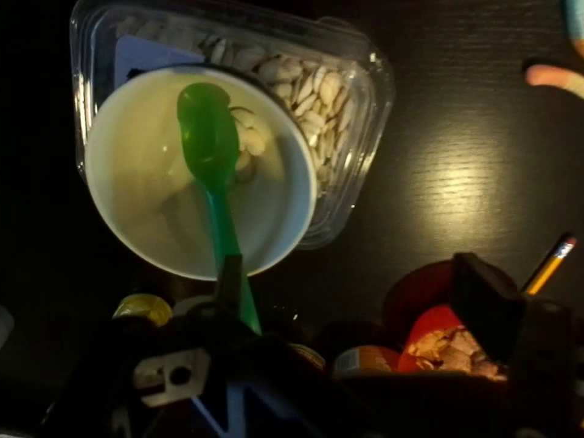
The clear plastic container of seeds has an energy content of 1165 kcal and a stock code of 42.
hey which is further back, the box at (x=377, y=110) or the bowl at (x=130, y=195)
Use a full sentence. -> In terms of distance to the camera, between the box at (x=377, y=110) and the bowl at (x=130, y=195) the larger belongs to the box.
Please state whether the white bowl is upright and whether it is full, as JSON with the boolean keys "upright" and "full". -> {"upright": true, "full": false}
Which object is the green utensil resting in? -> The green utensil is resting in the white bowl.
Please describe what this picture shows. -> The picture shows a dark tabletop viewed from above, with a white bowl holding a green spoon and a few pale seeds, a clear plastic container of similar seeds, a red container of flaky pieces and a pencil, partly obscured by dark gripper parts.
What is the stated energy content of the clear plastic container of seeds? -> 1165 kcal
